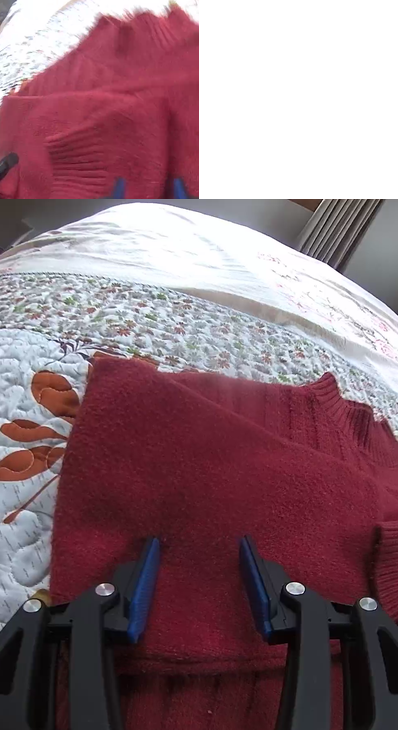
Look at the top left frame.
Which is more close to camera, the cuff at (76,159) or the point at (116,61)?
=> The cuff at (76,159)
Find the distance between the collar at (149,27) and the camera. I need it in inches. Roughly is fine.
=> About 8 inches
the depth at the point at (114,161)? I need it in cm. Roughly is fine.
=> About 15 centimetres
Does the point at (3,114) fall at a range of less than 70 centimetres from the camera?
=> Yes
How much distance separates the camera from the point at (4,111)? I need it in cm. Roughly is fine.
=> About 32 centimetres
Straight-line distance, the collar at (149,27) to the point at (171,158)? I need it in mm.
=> About 139 millimetres
